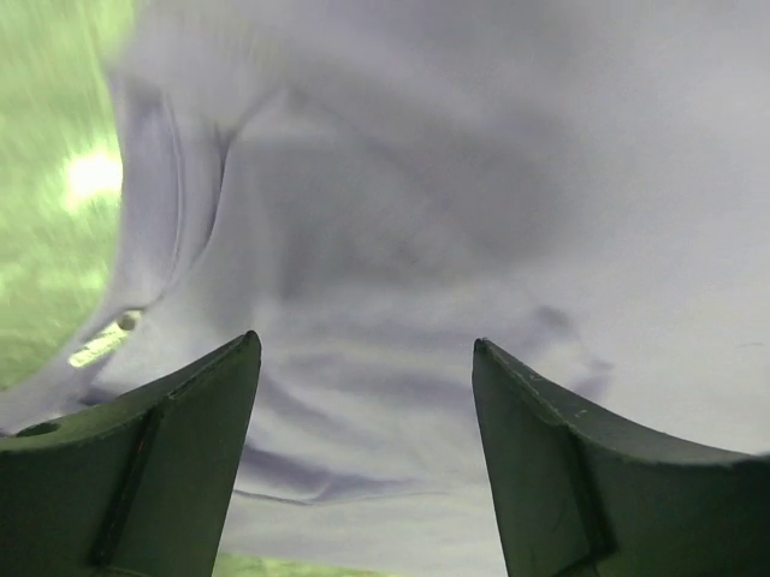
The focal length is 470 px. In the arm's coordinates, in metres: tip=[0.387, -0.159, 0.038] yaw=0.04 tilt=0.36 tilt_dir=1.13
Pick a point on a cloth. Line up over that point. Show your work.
Cloth: pixel (380, 185)
Where the gripper would land: (354, 295)
Error right in the image ≈ 0.010 m
Error up in the image ≈ 0.042 m
Image right, in the arm's axes = (cos(yaw), sin(yaw)) = (cos(0.04), sin(0.04)) = (0.999, 0.040)
Image up, in the arm's axes = (-sin(yaw), cos(yaw)) = (-0.040, 0.999)
Move = error right × image right + error up × image up = 0.010 × (0.999, 0.040) + 0.042 × (-0.040, 0.999) = (0.008, 0.042) m
Target = tip + move = (0.387, -0.159) + (0.008, 0.042) = (0.395, -0.117) m
Distance to move = √(0.008² + 0.042²) = 0.043 m
Lined up already (within 0.02 m)? 0.043 ≥ 0.02, so no
